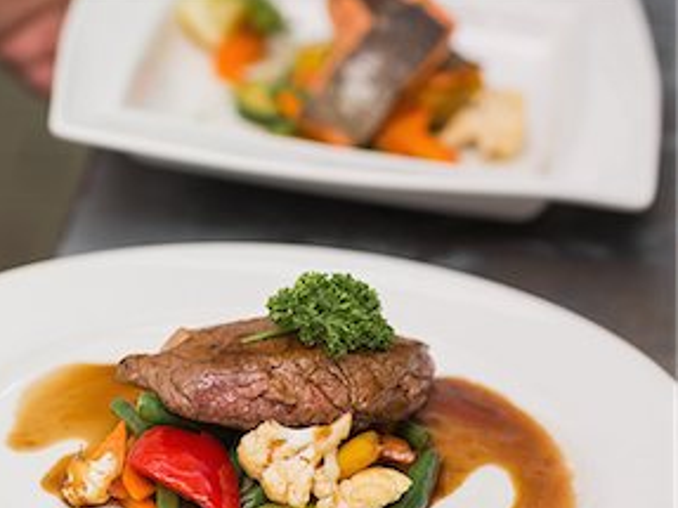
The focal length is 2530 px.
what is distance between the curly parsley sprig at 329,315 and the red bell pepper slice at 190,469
7.7 centimetres
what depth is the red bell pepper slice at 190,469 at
89.1 centimetres
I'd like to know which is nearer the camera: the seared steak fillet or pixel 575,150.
the seared steak fillet
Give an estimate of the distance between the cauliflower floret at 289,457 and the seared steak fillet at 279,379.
3.3 centimetres
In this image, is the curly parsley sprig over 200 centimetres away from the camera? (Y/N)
N
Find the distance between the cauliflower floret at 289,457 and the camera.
89.3 centimetres
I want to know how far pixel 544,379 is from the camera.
97.0 centimetres
